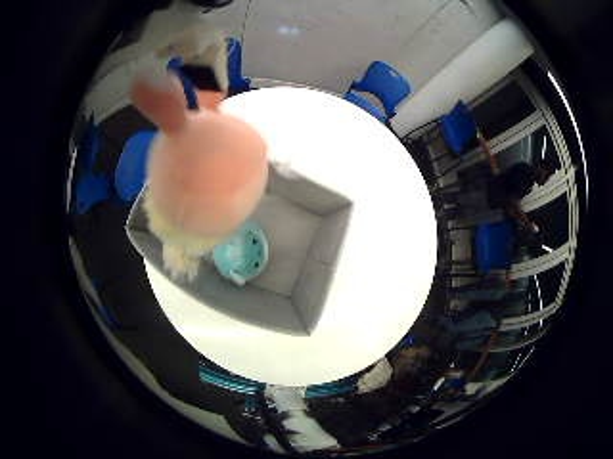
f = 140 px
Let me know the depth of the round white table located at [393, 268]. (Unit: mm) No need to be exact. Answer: 413 mm.
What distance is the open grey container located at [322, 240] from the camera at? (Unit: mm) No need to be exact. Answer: 280 mm.
